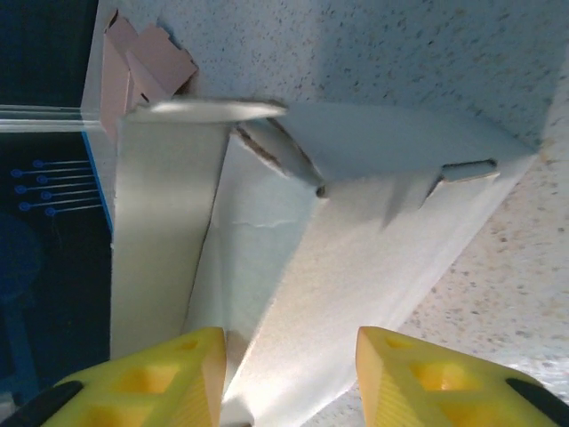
Input: Give the depth of the paper box near x=356, y=258 relative to the camera.
Output: roughly 89 mm
Input: Work out how far the spot at x=108, y=190 is from the camera's viewpoint.
Output: roughly 664 mm
Input: What's the depth to the spot at x=484, y=213?
Output: roughly 150 mm
Input: Out of the spot at x=553, y=258 and the spot at x=82, y=308, which one is the farther away?
Output: the spot at x=82, y=308
Input: In the actual world, the paper box near x=356, y=258 is how far from the spot at x=526, y=134?
Output: roughly 110 mm
Input: Please report the distance between the lens and the spot at x=526, y=134.
Output: roughly 145 mm
Input: I want to know how far the spot at x=309, y=80 is from the camera.
Output: roughly 232 mm
Input: distance from camera to the spot at x=216, y=142?
Output: roughly 71 mm
